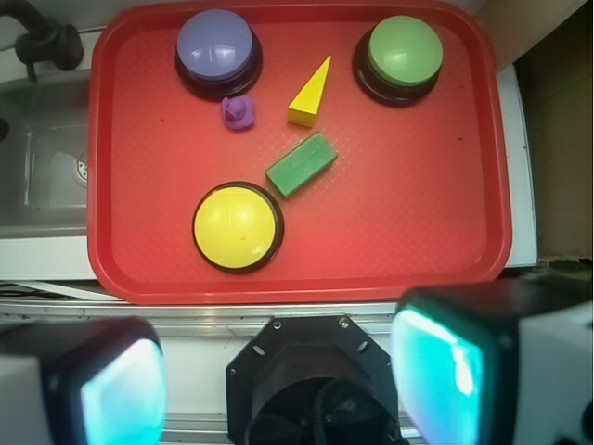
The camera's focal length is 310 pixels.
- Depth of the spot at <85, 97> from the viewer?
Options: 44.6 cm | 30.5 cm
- 30.5 cm
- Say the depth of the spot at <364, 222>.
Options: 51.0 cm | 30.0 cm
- 30.0 cm
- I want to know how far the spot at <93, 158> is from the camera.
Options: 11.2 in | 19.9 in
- 11.2 in
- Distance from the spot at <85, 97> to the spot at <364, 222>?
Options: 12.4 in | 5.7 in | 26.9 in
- 12.4 in
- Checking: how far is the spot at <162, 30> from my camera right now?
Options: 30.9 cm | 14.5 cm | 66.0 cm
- 30.9 cm
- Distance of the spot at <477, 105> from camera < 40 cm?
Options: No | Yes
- Yes
